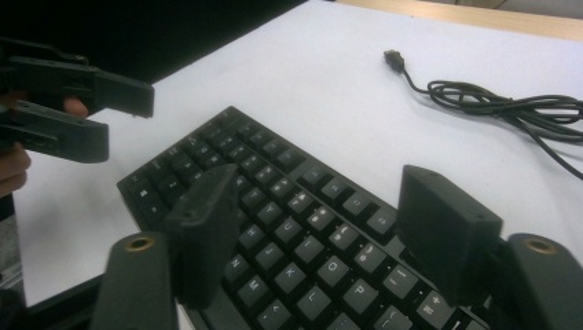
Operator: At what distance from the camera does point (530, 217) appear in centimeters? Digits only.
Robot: 18
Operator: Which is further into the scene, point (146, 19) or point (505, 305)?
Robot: point (146, 19)
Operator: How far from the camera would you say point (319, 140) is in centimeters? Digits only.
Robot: 26
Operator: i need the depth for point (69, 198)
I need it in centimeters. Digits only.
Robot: 27
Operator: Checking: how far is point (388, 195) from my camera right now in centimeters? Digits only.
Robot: 21
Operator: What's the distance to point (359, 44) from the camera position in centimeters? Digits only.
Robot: 36
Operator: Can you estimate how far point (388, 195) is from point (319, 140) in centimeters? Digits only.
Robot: 8
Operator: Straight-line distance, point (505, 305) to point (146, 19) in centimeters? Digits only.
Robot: 52
